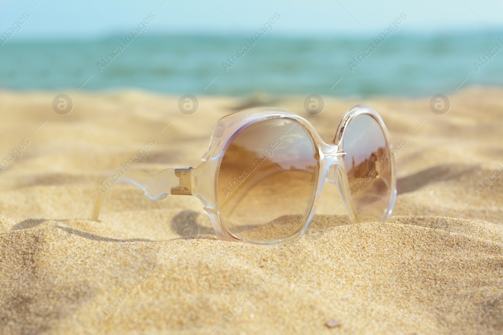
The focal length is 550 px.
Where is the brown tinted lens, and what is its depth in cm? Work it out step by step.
Location: (268, 180)
Opposite edges: (250, 240), (287, 119)
Span in pixels = sqrt((287 - 250)**2 + (240 - 119)**2) = 127 px
Physical span ~ 6.3 cm
Depth = focal length * physical span / span in pixels = 550 * 6.3 / 127 = 27.3 cm
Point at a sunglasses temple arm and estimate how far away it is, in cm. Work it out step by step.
Location: (148, 185)
Opposite edges: (96, 197), (190, 176)
Span in pixels = sqrt((190 - 96)**2 + (197 - 176)**2) = 96 px
Physical span ~ 4.6 cm
Depth = focal length * physical span / span in pixels = 550 * 4.6 / 96 = 26.4 cm
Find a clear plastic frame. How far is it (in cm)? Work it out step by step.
Location: (323, 152)
Opposite edges: (96, 200), (393, 162)
Span in pixels = sqrt((393 - 96)**2 + (200 - 162)**2) = 299 px
Physical span ~ 15.3 cm
Depth = focal length * physical span / span in pixels = 550 * 15.3 / 299 = 28.1 cm
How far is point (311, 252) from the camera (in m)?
0.240
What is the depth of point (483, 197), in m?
0.359
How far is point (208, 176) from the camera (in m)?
0.251
